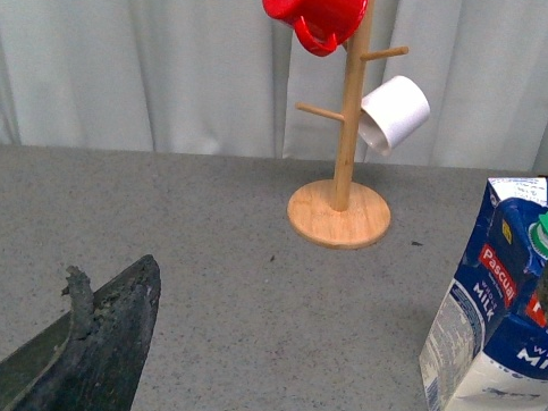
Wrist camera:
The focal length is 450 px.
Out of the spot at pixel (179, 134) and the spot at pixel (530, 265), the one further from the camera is the spot at pixel (179, 134).
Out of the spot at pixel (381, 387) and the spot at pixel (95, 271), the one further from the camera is the spot at pixel (95, 271).
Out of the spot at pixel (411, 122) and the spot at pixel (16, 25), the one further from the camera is the spot at pixel (16, 25).
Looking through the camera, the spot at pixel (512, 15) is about 0.544 m away.
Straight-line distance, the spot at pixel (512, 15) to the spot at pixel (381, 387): 0.475 m.
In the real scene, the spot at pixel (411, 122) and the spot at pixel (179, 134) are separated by 0.351 m, point to point.
